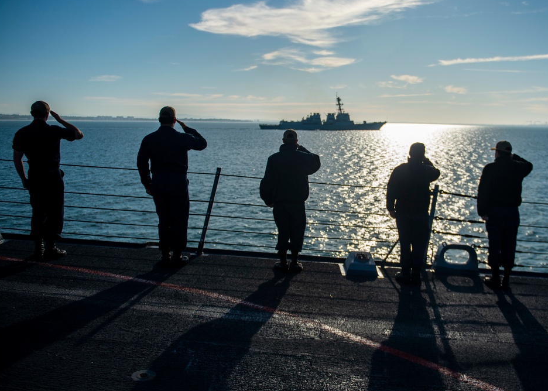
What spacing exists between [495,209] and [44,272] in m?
5.82

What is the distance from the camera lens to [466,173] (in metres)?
55.4

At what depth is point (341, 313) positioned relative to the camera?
462 centimetres

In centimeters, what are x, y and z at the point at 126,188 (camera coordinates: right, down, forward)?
(-1170, -58, 3496)

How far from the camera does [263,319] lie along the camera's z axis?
4357 mm

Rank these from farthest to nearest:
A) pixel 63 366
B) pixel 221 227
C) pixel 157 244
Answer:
pixel 221 227 → pixel 157 244 → pixel 63 366

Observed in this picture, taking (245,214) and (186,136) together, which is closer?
(186,136)

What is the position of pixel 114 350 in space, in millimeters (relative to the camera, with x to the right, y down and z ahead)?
(-1314, 1275, 3621)

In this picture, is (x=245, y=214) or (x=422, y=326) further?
(x=245, y=214)

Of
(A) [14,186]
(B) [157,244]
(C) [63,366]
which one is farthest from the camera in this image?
(A) [14,186]

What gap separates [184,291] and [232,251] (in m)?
1.79

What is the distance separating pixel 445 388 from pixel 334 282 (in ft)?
7.92

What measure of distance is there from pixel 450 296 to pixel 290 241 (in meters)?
2.16

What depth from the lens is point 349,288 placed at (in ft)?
17.7

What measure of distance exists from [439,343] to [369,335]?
0.64 m

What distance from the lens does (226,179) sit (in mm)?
40663

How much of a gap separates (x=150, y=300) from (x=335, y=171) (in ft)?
167

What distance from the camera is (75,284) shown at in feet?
16.6

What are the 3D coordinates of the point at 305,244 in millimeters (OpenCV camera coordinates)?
(1486, 2278, 20500)

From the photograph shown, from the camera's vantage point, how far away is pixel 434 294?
5.37 meters

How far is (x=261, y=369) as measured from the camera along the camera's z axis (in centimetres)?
341

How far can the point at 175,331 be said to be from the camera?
400 centimetres

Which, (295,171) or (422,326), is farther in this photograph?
(295,171)
